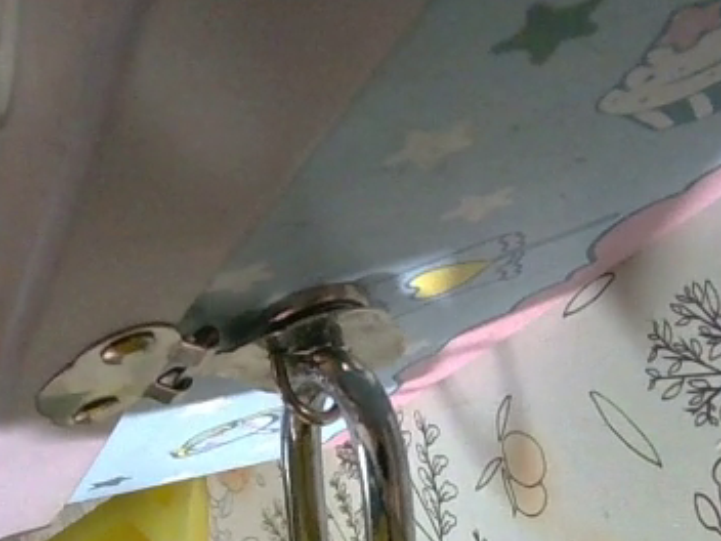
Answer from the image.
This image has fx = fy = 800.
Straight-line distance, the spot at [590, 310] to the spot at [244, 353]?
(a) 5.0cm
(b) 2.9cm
a
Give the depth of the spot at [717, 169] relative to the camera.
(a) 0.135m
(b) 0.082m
b
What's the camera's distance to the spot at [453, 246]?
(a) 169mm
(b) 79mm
b
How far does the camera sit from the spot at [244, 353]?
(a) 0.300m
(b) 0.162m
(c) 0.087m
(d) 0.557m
c
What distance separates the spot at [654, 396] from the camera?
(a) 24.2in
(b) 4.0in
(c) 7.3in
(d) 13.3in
b
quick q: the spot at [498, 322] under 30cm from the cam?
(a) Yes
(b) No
a
